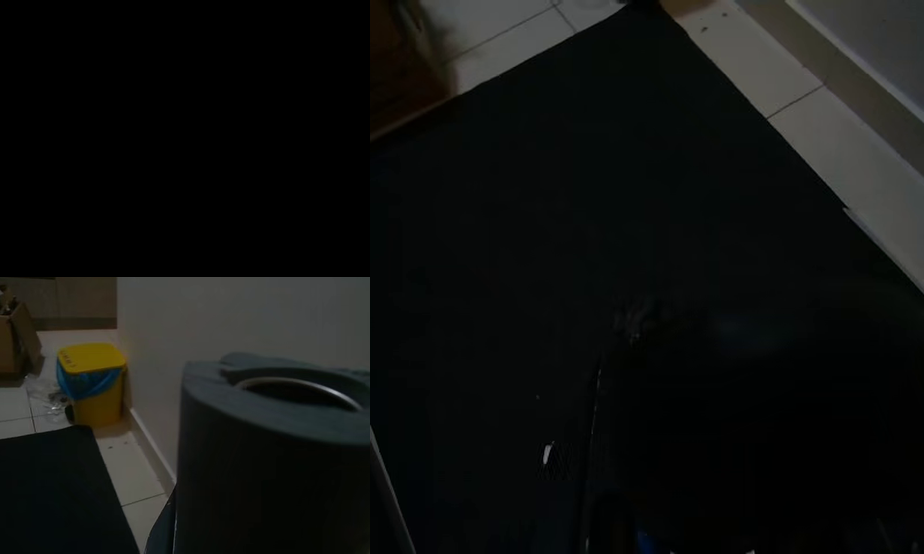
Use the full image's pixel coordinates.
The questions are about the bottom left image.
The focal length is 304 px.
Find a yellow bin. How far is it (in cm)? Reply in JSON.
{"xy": [92, 382], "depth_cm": 104.2}
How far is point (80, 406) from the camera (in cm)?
109.6
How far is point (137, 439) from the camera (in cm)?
113.2
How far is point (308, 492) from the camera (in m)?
0.074
